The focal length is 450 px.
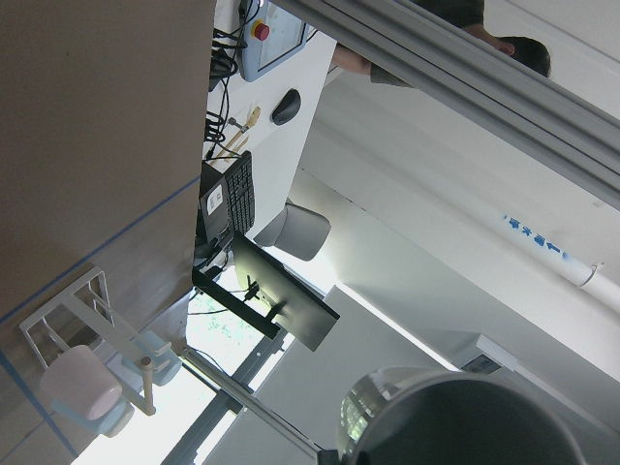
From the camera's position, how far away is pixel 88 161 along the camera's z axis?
535 millimetres

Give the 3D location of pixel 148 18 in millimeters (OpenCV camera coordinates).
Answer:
(-173, -232, 482)

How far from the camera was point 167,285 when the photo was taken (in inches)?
38.81

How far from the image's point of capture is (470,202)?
2.428 metres

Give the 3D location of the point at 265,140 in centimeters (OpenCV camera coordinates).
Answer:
(-12.4, -26.2, 125.3)

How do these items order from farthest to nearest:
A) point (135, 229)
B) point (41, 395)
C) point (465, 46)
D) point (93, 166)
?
1. point (41, 395)
2. point (135, 229)
3. point (93, 166)
4. point (465, 46)

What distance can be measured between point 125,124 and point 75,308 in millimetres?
278

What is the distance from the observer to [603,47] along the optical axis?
6.535 ft

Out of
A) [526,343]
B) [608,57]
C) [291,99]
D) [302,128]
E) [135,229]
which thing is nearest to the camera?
[135,229]

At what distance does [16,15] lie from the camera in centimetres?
36.0

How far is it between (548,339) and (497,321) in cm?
25.0

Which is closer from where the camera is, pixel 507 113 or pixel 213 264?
pixel 507 113

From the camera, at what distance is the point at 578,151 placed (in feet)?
1.346

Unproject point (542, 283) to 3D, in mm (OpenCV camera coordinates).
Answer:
(1218, 253, 2358)

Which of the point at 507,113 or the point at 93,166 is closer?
the point at 507,113

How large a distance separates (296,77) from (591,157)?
88.7 cm

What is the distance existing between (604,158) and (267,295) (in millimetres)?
938

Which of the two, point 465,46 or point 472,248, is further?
point 472,248

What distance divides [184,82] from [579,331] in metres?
2.349

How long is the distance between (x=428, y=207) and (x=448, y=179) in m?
0.184

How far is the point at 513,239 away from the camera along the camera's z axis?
238.8 cm

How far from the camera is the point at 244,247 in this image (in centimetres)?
107.7

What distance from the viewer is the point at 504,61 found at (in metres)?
0.408
